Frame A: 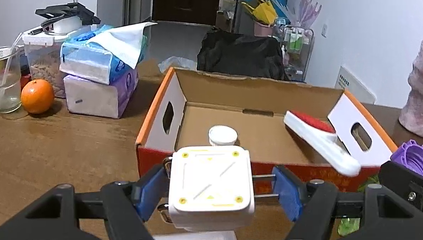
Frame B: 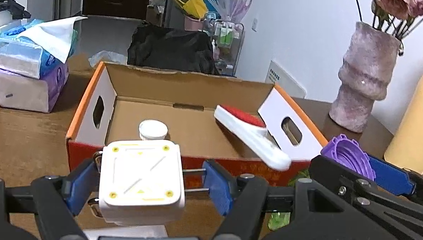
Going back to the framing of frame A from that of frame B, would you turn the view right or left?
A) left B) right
A
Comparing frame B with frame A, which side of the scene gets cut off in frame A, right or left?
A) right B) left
A
